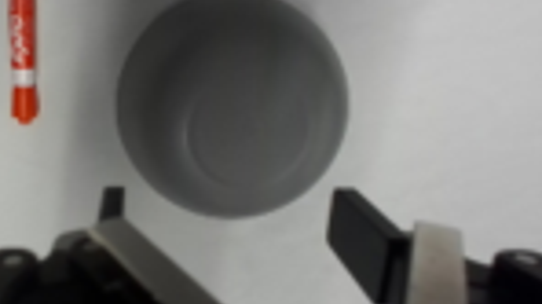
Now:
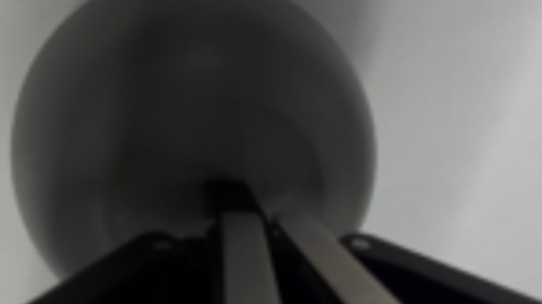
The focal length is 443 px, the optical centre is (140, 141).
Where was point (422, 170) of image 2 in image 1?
[383, 111]
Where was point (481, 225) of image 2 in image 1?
[427, 147]
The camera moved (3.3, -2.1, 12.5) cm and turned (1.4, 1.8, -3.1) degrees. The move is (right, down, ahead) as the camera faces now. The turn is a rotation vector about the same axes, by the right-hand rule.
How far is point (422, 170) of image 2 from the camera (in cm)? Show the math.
Match in image 1: (383, 111)
Lens distortion: small
Without the rotation = (383, 111) rotated by (-1.4, -1.8, 3.1) degrees = (366, 135)
Parallax in x = 366 - 422 = -56 px
Pixels from centre = 366 - 140 = 226 px
Depth = (focal length * move right - pixels from centre * move ahead) / parallax = (443 * 3.3 - 226 * 12.5) / (-56) = (1461.9 - 2825) / (-56) = -1363.1 / (-56) = 24.3 cm
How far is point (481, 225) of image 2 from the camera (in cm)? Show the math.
Match in image 1: (427, 147)
Lens distortion: small
Without the rotation = (427, 147) rotated by (-1.4, -1.8, 3.1) degrees = (407, 172)
Parallax in x = 407 - 481 = -74 px
Pixels from centre = 407 - 140 = 267 px
Depth = (focal length * move right - pixels from centre * move ahead) / parallax = (443 * 3.3 - 267 * 12.5) / (-74) = (1461.9 - 3337.5) / (-74) = -1875.6 / (-74) = 25.3 cm
